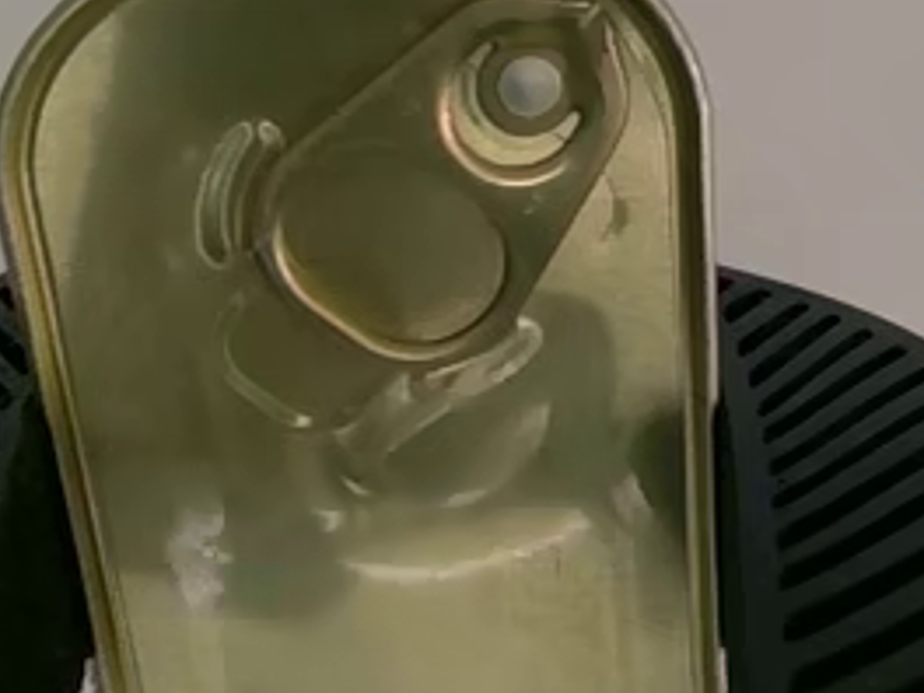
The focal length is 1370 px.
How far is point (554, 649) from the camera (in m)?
0.113
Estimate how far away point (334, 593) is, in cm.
11.2
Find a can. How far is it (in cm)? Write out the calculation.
Pixel: (351, 187)
Edges: (68, 491), (713, 402)
Span in pixels = √((713 − 68)² + (491 − 402)²) = 651 px
Real span ≈ 5.2 cm
Depth = focal length × real span / span in pixels = 1370 × 5.2 / 651 = 10.9 cm
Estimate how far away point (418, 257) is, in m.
0.107
